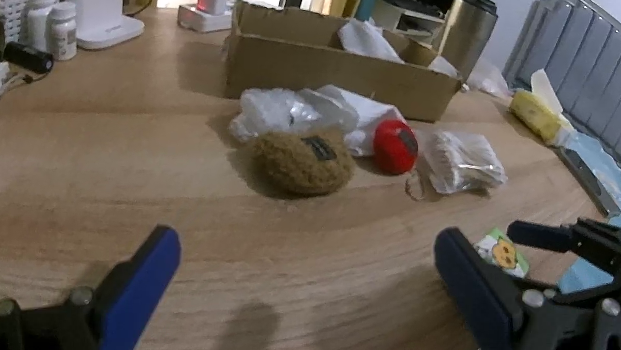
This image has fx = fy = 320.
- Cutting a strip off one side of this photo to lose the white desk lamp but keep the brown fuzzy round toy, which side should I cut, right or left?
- Left.
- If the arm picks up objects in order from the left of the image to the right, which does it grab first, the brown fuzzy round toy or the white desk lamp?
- The white desk lamp.
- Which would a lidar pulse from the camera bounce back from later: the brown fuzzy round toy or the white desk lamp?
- The white desk lamp.
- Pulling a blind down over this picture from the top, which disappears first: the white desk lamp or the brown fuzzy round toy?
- The white desk lamp.
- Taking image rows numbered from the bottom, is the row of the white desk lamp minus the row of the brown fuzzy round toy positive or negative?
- Positive.
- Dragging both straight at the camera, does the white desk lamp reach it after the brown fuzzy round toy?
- Yes.
